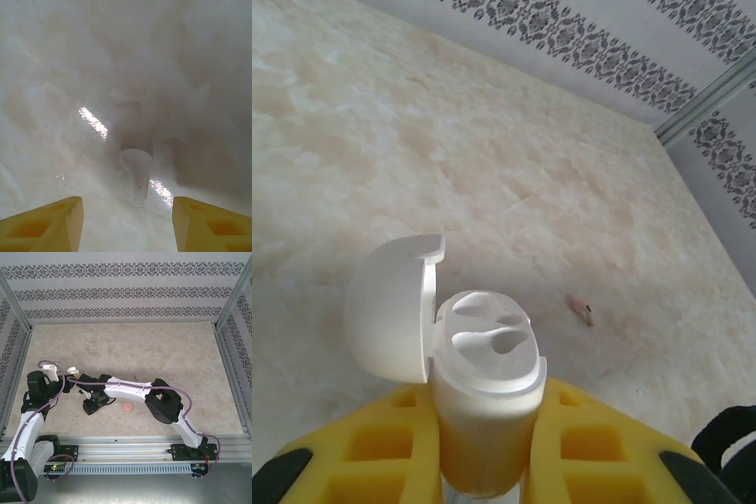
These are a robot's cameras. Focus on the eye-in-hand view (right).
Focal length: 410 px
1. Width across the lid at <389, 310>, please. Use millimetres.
16 mm
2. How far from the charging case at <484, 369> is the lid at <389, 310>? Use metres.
0.019 m
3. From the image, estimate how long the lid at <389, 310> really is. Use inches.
1.0 in
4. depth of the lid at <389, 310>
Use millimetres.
68 mm
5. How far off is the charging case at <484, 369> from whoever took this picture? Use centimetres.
7.2 cm
